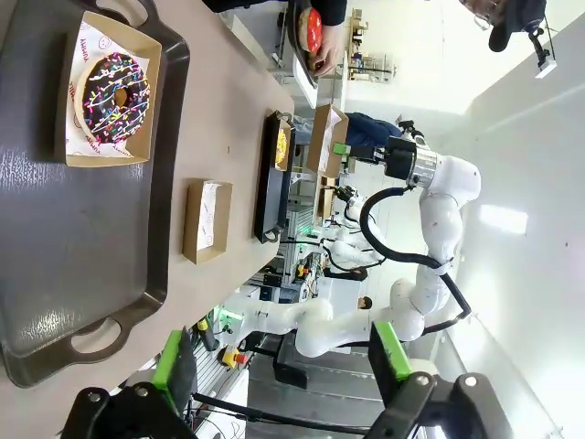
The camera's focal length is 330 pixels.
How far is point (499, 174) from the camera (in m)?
2.962
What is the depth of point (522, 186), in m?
2.446
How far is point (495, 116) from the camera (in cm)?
312.2
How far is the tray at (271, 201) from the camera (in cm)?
102.6
